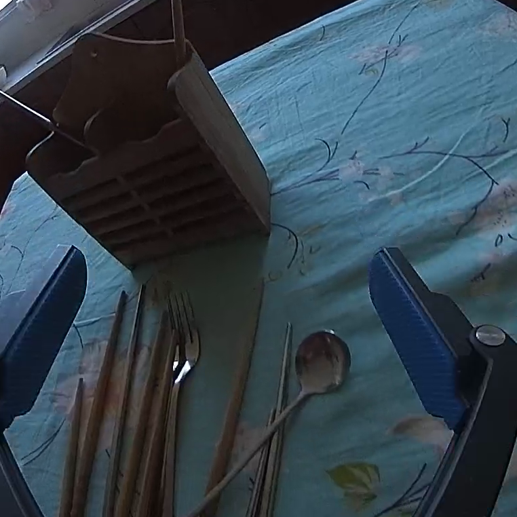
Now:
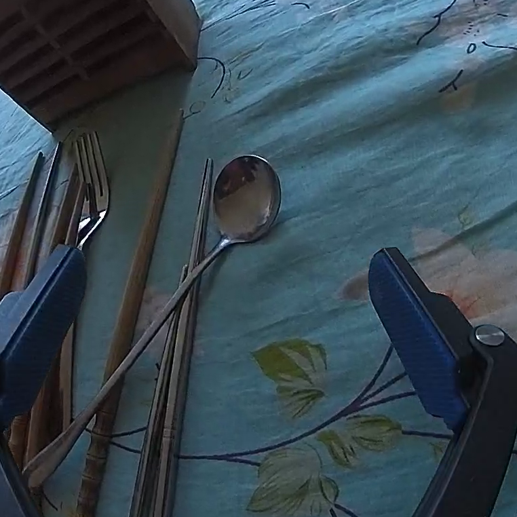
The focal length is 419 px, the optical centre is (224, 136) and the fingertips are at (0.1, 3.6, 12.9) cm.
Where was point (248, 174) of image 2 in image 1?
[325, 345]
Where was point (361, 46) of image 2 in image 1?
[413, 235]
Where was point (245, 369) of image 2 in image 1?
[320, 481]
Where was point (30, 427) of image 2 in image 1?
out of view
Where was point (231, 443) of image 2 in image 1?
out of view
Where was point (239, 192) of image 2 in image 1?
[318, 358]
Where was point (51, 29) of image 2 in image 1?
[144, 195]
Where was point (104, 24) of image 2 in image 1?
[194, 197]
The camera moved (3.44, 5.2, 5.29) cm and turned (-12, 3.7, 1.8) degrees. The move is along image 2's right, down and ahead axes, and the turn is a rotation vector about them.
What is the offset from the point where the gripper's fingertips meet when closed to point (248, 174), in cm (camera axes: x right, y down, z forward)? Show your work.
In image 1: (325, 345)
Lens distortion: too large to triangulate
Depth by eye ≈ 17.2 cm
Right of the camera = (x − centre x) × depth / focal length = (248 − 224) × 17.2 / 419 = 1.0 cm
Down from the camera = (y − centre y) × depth / focal length = (174 − 136) × 17.2 / 419 = 1.6 cm
Offset = (right, down, depth) − fingertips = (1.0, 1.6, 17.2) − (0.1, 3.6, 12.9) = (0.9, -2.0, 4.3) cm
Would closing now pinch that exact spot? no
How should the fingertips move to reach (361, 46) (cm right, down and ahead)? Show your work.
In image 1: (413, 235)
Lens distortion: too large to triangulate
Depth by eye ≈ 20.2 cm
Right of the camera ≈ 7.0 cm
Down from the camera ≈ -4.6 cm
Offset = (right, down, depth) − fingertips = (7.0, -4.6, 20.2) − (0.1, 3.6, 12.9) = (6.9, -8.2, 7.3) cm
Would closing now pinch that exact spot? no
